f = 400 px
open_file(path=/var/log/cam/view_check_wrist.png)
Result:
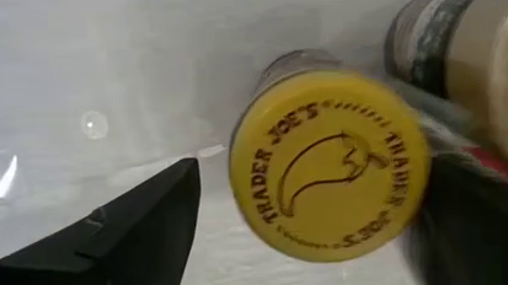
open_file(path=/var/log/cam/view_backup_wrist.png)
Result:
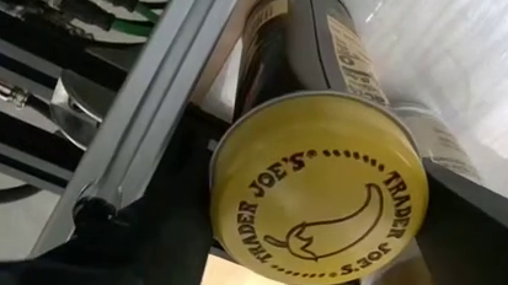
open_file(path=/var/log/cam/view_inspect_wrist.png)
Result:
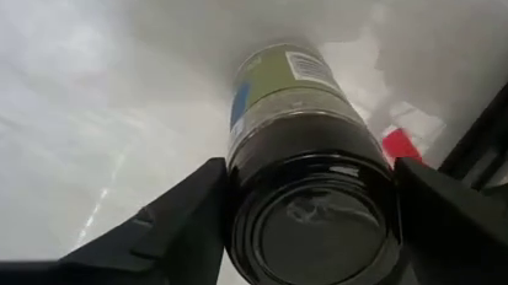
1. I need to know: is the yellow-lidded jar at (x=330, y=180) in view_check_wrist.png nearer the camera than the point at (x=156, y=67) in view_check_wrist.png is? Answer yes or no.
Yes.
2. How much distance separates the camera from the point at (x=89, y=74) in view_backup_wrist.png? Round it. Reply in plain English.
The z-distance from the camera to the point at (x=89, y=74) in view_backup_wrist.png is 18 cm.
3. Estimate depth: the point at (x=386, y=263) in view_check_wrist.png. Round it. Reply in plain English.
The point at (x=386, y=263) in view_check_wrist.png has a depth from the camera of 23 cm.
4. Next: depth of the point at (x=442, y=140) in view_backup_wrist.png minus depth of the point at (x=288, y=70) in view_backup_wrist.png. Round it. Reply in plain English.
The difference in camera distance, the point at (x=442, y=140) in view_backup_wrist.png minus the point at (x=288, y=70) in view_backup_wrist.png, is 7 cm.
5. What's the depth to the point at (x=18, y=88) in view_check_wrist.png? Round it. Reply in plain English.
As far as I can tell, the point at (x=18, y=88) in view_check_wrist.png is 21 cm from the camera.
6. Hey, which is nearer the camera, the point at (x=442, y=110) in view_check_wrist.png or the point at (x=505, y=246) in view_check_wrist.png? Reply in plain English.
Looking at the point at (x=442, y=110) in view_check_wrist.png and the point at (x=505, y=246) in view_check_wrist.png, the camera sits closer to the point at (x=505, y=246) in view_check_wrist.png.
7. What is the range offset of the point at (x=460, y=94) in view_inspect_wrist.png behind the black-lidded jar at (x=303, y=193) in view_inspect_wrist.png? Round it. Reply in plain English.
The distance from the camera to the point at (x=460, y=94) in view_inspect_wrist.png minus the distance to the black-lidded jar at (x=303, y=193) in view_inspect_wrist.png comes out to 11 cm.
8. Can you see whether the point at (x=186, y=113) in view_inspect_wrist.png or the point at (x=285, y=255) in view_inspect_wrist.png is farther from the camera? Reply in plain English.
Between the point at (x=186, y=113) in view_inspect_wrist.png and the point at (x=285, y=255) in view_inspect_wrist.png, the greater distance from the camera belongs to the point at (x=186, y=113) in view_inspect_wrist.png.
